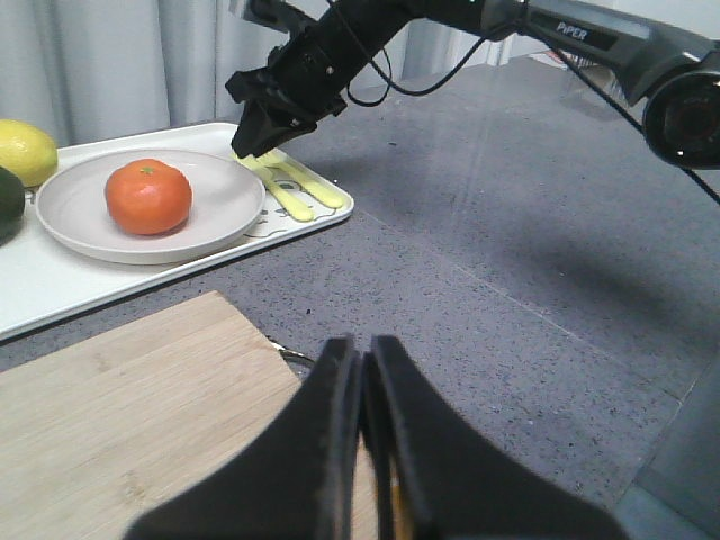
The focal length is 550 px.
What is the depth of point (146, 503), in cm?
28.4
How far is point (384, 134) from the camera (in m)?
0.79
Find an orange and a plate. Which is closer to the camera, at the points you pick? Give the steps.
Orange: at (149, 194), depth ≈ 46.5 cm
Plate: at (228, 194), depth ≈ 58.2 cm
Comparison: 46.5 < 58.2
Answer: orange
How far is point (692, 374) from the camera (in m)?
0.43
